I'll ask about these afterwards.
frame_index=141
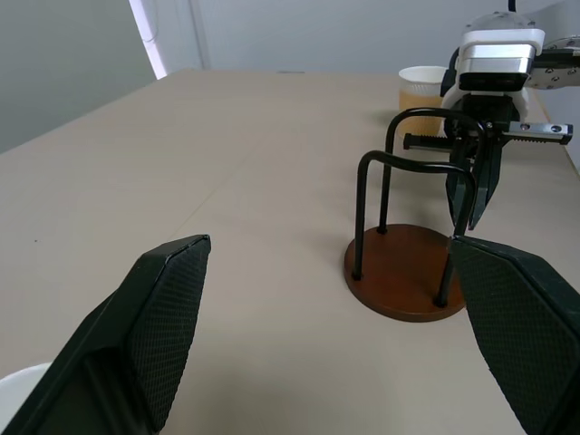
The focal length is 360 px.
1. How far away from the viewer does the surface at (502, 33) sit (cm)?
about 22.7 centimeters
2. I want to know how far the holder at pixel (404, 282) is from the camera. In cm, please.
about 26.4 centimeters
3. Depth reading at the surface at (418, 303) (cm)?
about 24.8 centimeters
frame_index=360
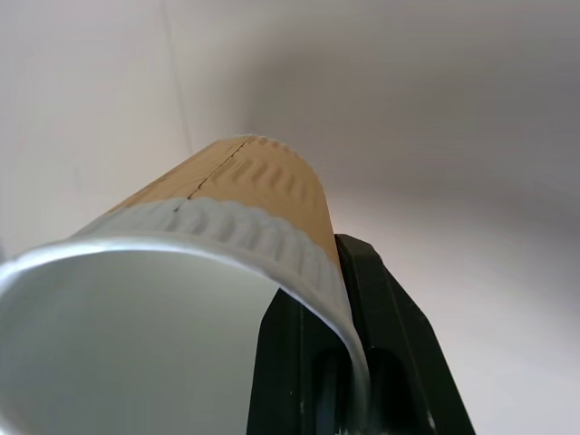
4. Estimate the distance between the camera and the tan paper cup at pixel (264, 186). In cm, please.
about 8.3 centimeters
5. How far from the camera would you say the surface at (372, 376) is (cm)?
about 5.9 centimeters
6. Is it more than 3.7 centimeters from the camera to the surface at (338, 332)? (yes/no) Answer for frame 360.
yes
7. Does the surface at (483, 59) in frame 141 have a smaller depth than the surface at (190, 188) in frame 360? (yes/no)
no
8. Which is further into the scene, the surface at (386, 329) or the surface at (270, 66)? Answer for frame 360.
the surface at (270, 66)
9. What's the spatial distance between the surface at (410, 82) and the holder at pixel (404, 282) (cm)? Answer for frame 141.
about 29.7 centimeters
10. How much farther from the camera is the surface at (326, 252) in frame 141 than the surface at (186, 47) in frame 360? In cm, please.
10.1 centimeters
